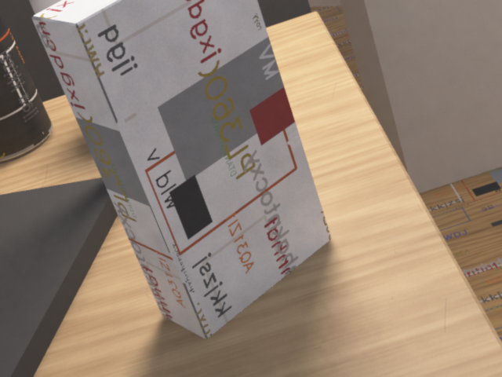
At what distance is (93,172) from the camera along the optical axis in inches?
27.93

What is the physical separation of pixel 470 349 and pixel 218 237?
135 millimetres

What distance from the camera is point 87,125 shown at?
464mm

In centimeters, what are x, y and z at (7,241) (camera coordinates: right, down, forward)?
(-15.6, 3.4, 62.3)

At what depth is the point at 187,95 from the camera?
1.509 ft

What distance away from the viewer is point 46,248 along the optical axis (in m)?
0.600

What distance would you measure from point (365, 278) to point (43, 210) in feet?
0.800

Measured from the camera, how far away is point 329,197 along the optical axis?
0.583m

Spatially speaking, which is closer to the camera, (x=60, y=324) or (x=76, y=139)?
(x=60, y=324)

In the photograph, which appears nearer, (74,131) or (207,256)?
(207,256)

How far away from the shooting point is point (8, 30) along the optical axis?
749mm

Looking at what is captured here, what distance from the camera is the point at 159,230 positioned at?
46.8 centimetres

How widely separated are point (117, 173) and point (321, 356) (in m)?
0.131

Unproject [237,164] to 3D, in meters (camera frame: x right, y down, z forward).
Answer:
(-0.007, -0.012, 0.489)

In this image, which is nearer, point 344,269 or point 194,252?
point 194,252

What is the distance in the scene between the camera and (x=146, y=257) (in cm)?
50.1

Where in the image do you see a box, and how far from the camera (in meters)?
[190,146], 0.468 meters

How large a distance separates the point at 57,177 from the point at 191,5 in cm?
30.4
